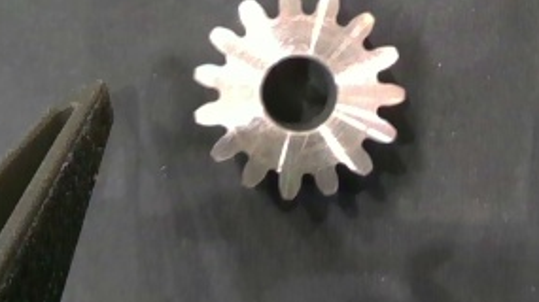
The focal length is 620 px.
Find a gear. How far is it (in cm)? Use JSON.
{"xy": [303, 95], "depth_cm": 14.5}
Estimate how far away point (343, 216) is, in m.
0.149
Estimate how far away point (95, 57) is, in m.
0.144
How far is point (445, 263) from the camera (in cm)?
15.1
